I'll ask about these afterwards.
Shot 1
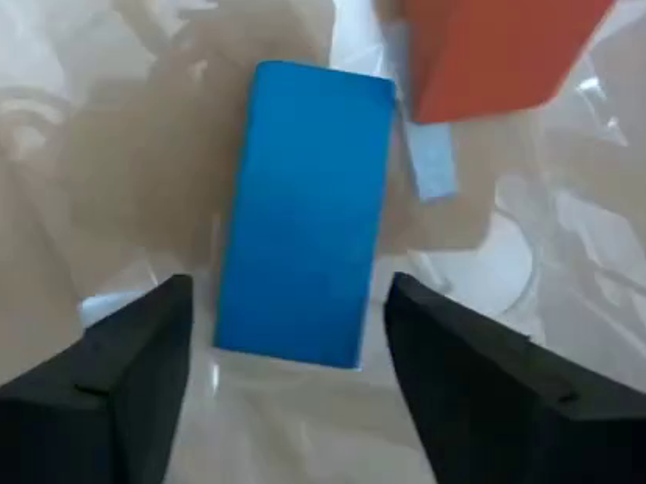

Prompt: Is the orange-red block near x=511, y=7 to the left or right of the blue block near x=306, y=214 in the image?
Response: right

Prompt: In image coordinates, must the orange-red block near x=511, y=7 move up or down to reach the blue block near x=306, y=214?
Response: down

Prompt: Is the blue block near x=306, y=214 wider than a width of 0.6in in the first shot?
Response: Yes.

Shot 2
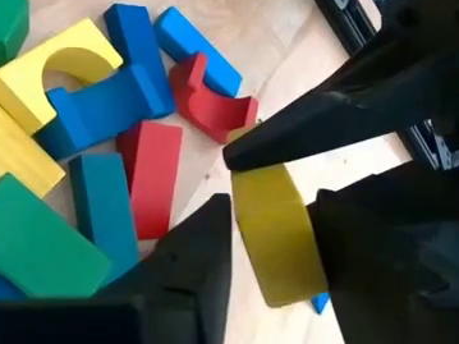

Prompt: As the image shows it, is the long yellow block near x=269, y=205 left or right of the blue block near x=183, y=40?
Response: right

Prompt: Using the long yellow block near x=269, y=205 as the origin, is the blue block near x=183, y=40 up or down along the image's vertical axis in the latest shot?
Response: up

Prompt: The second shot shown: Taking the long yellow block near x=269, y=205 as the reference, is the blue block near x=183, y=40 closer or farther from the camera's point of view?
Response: farther

